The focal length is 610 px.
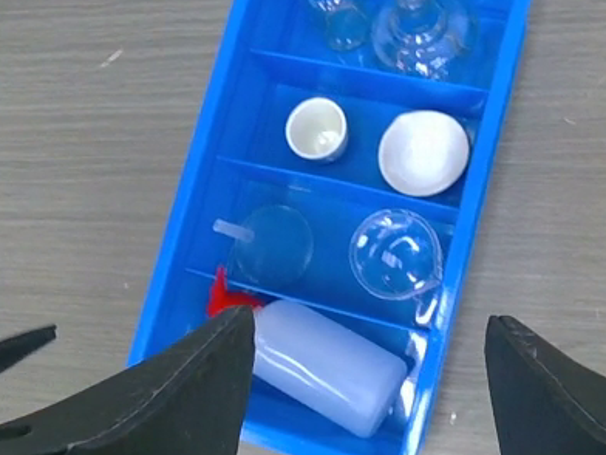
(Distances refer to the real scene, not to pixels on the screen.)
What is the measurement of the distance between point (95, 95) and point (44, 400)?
0.265 m

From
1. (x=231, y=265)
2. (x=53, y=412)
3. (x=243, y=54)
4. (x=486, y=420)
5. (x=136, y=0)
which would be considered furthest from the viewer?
(x=136, y=0)

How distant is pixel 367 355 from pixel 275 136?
0.196m

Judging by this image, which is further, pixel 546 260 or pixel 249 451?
pixel 249 451

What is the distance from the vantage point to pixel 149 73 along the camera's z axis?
0.549m

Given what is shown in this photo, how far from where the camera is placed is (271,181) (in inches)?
18.71

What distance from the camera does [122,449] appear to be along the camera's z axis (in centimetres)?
7.7

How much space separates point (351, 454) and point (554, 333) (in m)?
0.168

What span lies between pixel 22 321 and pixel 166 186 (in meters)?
0.171

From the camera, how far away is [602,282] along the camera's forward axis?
40.3cm

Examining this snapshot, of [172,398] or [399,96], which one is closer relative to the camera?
[172,398]

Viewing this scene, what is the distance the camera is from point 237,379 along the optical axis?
5.34 inches

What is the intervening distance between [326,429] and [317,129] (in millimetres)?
214

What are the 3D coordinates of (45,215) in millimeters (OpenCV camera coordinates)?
(-221, -9, 556)

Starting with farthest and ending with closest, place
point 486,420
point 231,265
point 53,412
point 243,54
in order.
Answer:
point 231,265
point 243,54
point 486,420
point 53,412

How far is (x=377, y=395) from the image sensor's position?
382 mm

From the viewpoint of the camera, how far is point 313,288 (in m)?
0.466

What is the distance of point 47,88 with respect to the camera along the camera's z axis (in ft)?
1.903

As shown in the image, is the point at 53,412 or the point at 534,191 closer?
the point at 53,412

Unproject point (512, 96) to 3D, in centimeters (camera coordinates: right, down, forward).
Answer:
(15.9, -9.9, 44.7)

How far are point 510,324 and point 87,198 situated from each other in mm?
479

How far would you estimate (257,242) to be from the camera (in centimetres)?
48.4

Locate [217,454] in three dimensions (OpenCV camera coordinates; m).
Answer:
(-0.017, 0.044, 0.119)
